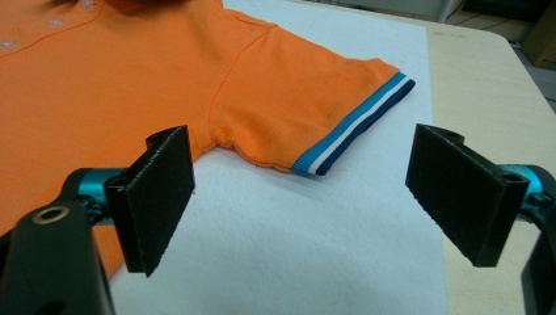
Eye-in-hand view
Depth order question: does the spot at x=387, y=126 come after the spot at x=89, y=187 going away from the camera?
Answer:
yes
From the camera, how far is the spot at x=447, y=104 in mm? Tell me briefly.
Answer:
Estimated at 260 mm.
Give me the depth of the spot at x=514, y=158. Use mm. Tell me briefly.
Answer:
It's about 215 mm away.
How far away from the viewer does the spot at x=257, y=259 sit in mm? Tell me briefly.
Answer:
Maybe 129 mm.
Say the depth of the spot at x=371, y=297. Use mm. Tell me briefly.
Answer:
The depth is 120 mm.
Estimate the camera's range to the spot at x=327, y=118. Use mm. Tell me briefly.
Answer:
Somewhere near 195 mm.
Taking depth into account, what's the distance between the spot at x=327, y=118 and the spot at x=89, y=187 in mm? Tell me briefly.
Answer:
roughly 149 mm
